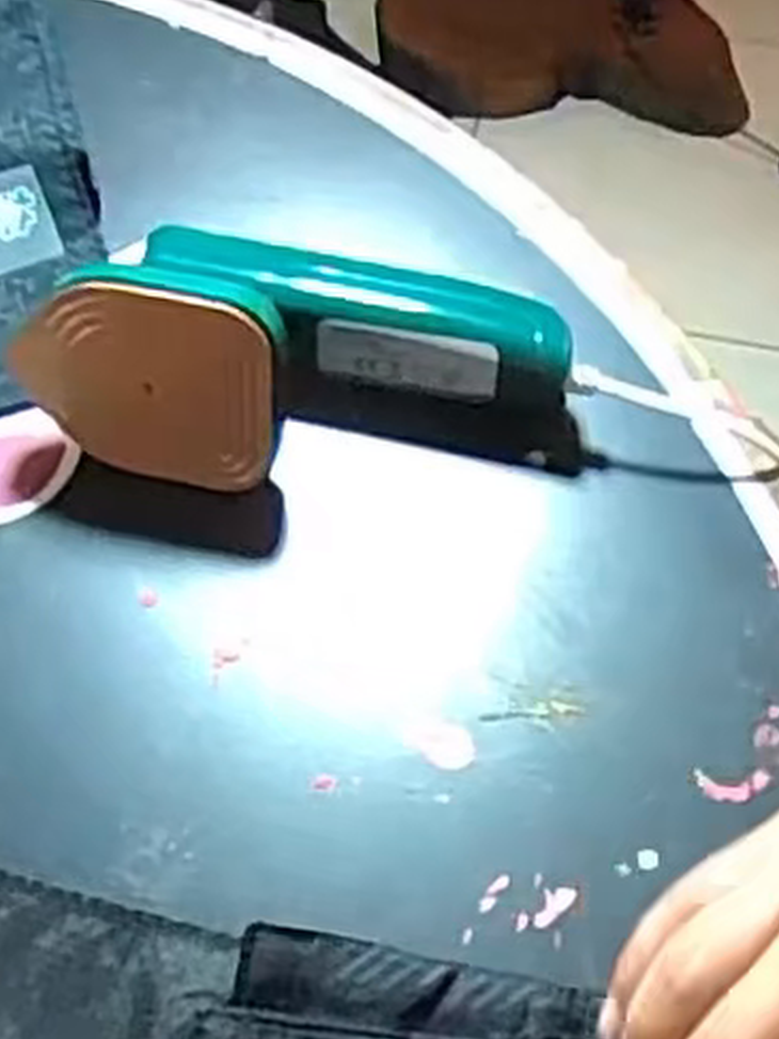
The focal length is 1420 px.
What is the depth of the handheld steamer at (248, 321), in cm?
49.8
